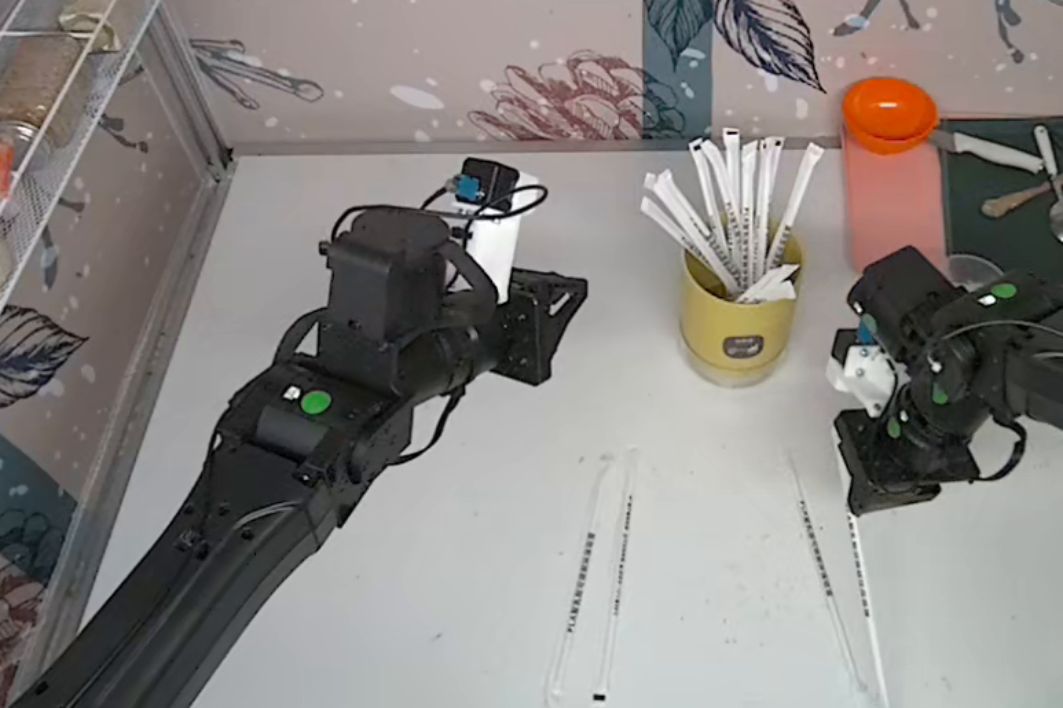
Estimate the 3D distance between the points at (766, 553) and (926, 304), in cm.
33.1
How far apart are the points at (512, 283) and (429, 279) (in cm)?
9.3
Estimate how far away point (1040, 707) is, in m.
0.833
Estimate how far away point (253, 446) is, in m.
0.524
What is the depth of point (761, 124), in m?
1.263
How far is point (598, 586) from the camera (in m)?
0.887
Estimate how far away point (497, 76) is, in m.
1.217
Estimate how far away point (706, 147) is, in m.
0.930
